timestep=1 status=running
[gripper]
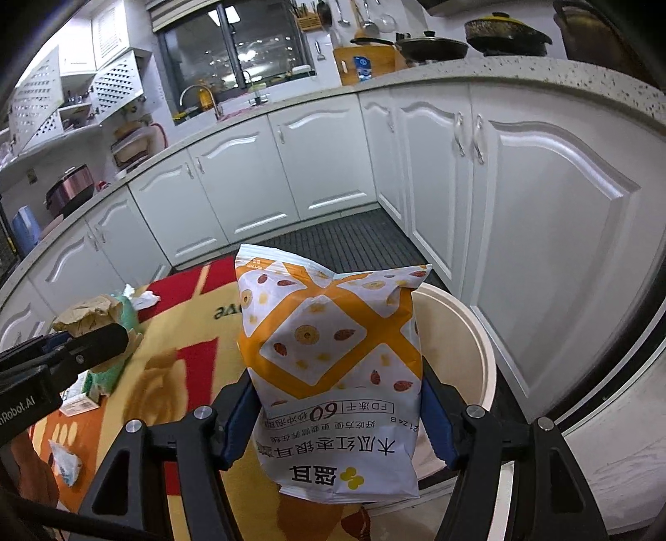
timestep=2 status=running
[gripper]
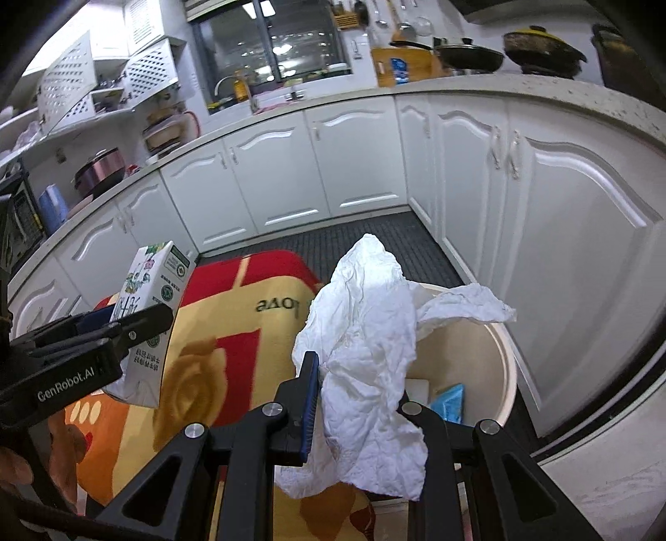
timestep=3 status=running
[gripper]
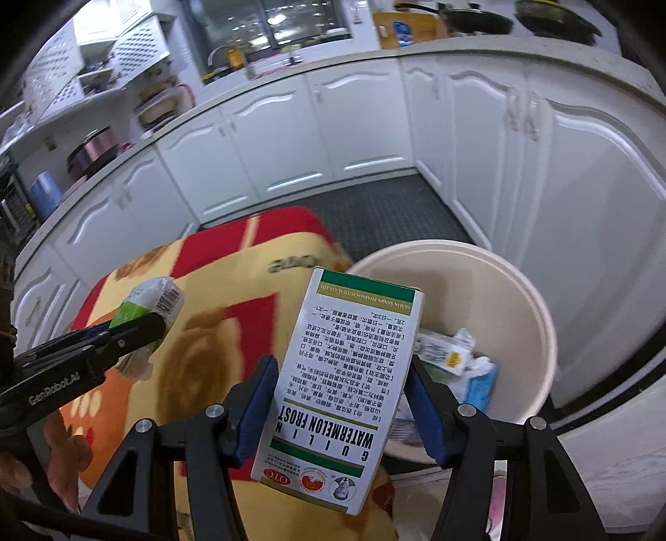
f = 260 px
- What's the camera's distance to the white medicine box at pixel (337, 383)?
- 3.7 inches
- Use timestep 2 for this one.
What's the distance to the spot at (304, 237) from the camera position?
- 57.5 inches
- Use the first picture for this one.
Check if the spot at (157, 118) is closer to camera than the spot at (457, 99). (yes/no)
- No
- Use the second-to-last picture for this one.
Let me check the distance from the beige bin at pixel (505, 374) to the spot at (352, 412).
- 9.6 inches
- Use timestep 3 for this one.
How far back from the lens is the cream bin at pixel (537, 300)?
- 8.9 inches
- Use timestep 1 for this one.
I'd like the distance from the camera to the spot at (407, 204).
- 38.3 inches
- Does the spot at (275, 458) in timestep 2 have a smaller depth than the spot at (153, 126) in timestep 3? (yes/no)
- Yes
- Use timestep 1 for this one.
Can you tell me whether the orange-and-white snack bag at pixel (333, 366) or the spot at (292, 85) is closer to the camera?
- The orange-and-white snack bag at pixel (333, 366)
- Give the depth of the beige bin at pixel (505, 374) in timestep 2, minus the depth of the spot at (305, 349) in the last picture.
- 5.2 inches
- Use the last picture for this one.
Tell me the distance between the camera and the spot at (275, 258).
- 10.3 inches
